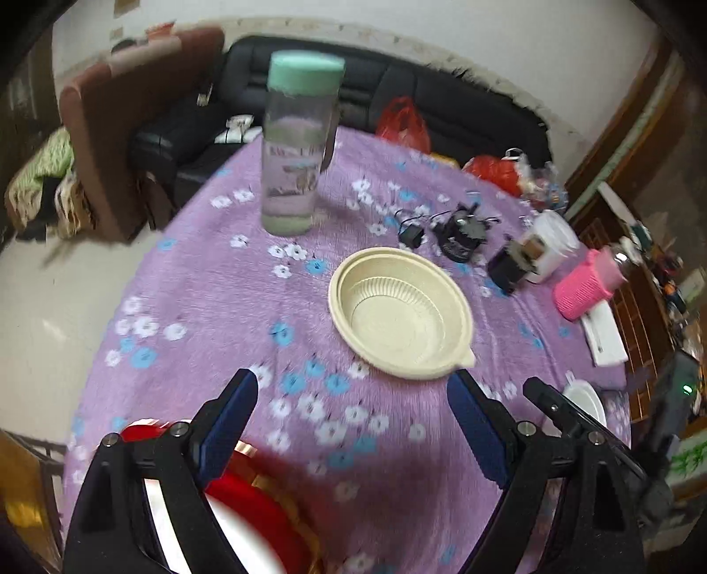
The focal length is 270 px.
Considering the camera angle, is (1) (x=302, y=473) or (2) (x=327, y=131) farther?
(2) (x=327, y=131)

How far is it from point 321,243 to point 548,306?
0.396 m

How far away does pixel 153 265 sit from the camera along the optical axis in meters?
0.249

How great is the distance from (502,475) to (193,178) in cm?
114.6

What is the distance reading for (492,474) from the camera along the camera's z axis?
0.218 ft

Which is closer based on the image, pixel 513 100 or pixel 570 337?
pixel 570 337

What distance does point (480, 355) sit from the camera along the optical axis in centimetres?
30.3

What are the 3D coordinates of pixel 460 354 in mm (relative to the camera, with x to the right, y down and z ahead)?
(98, 52, 231)

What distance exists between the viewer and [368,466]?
0.215m

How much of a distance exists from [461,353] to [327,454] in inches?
5.99

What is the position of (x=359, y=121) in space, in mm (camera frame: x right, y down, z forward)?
(28, -826, 1085)

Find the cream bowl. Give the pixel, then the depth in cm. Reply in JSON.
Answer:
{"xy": [400, 314], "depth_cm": 30.7}

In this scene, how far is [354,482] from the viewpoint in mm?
204

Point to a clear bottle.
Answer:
(296, 146)

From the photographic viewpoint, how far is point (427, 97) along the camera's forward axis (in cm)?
101.0

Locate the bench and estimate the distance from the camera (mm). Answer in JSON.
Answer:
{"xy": [198, 309], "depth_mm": 246}

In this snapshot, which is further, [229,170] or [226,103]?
[226,103]

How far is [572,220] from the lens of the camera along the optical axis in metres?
1.174

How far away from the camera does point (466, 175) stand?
52.1 cm

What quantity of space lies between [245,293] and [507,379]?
0.329 metres
